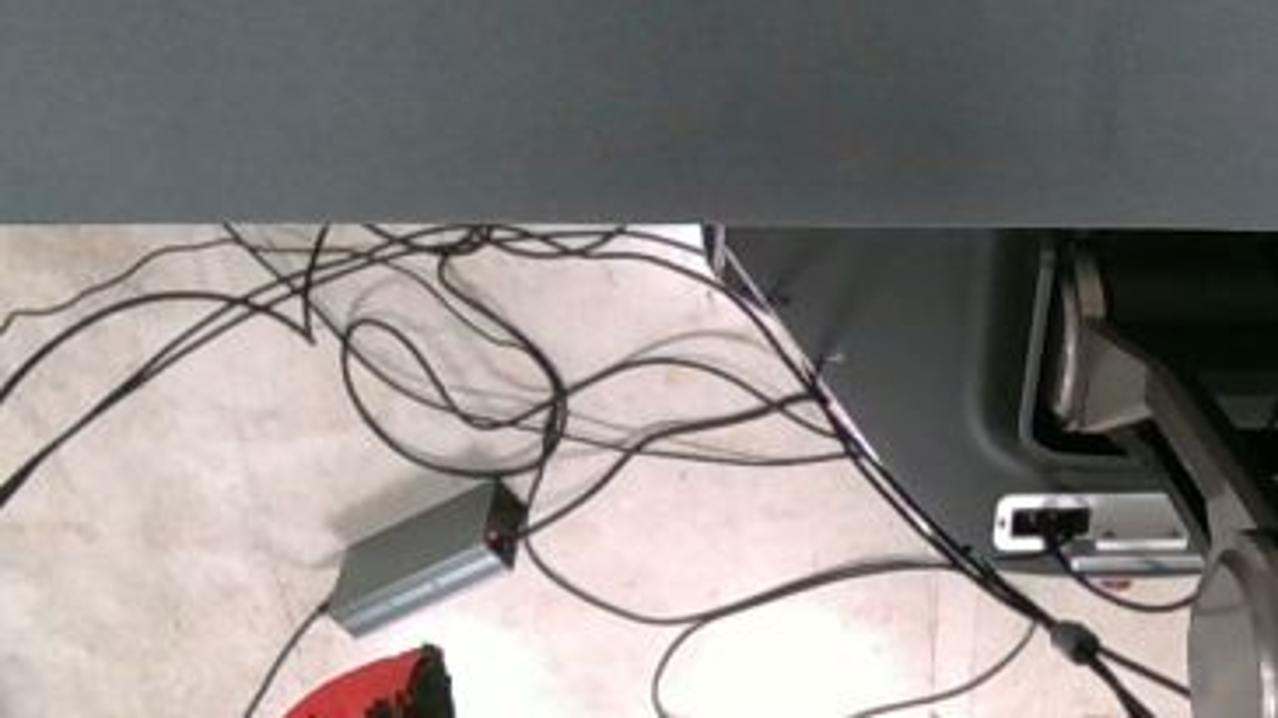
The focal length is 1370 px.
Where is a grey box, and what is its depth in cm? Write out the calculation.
Location: (425, 565)
Endpoints: (325, 603), (526, 510)
Size in pixels = sqrt((526 - 325)^2 + (603 - 510)^2) = 221 px
Real size ≈ 23.1 cm
Depth = focal length * real size / size in pixels = 1370 * 23.1 / 221 = 143.2 cm
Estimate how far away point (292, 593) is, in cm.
152.7
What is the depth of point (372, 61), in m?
0.21
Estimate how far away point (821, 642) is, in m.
1.59
